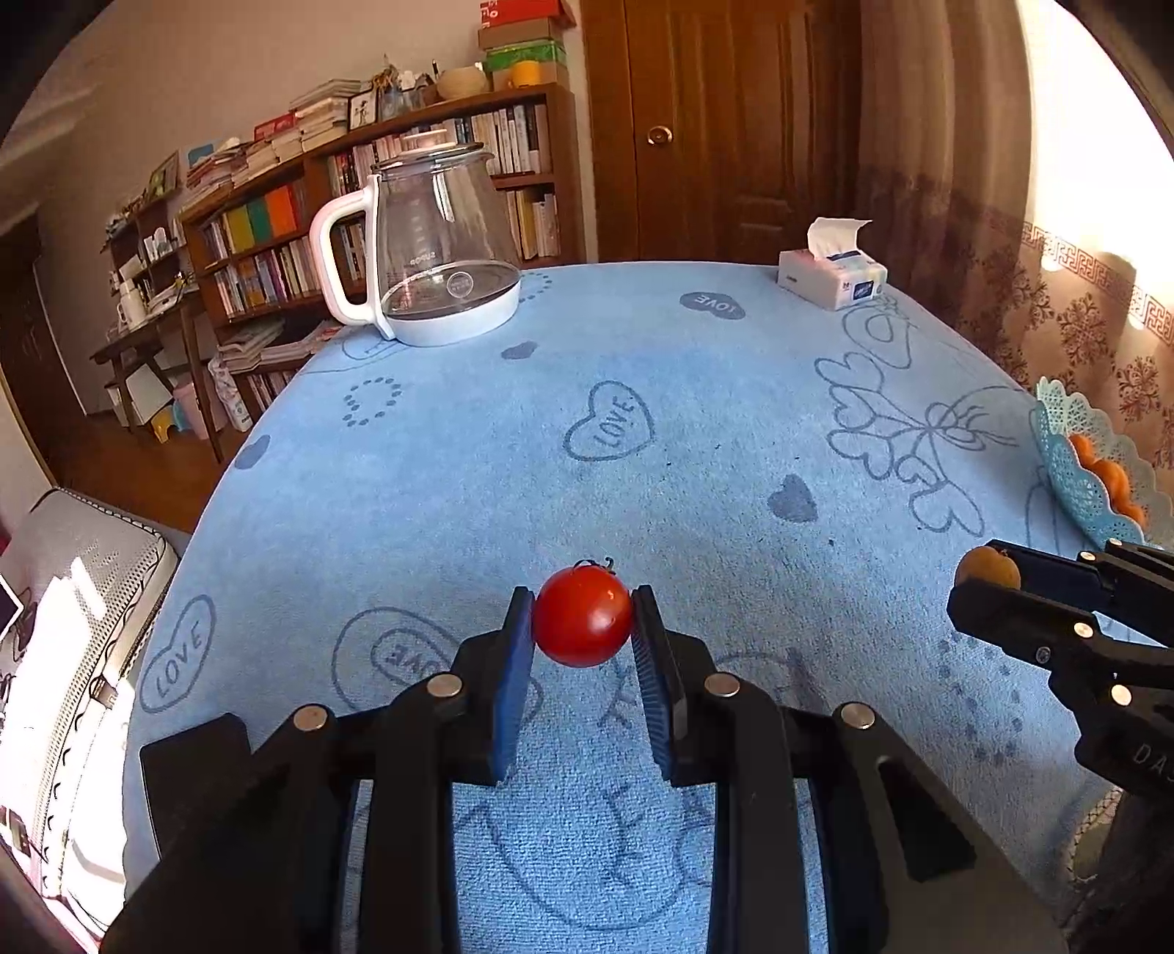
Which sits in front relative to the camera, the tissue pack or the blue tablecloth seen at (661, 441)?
blue tablecloth
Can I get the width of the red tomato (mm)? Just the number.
26
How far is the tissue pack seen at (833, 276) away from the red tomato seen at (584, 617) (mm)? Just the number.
488
